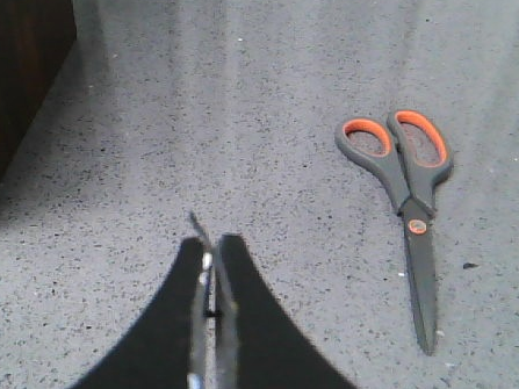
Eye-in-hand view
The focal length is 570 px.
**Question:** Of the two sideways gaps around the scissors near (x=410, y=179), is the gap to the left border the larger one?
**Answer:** yes

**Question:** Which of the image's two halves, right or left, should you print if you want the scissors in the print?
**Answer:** right

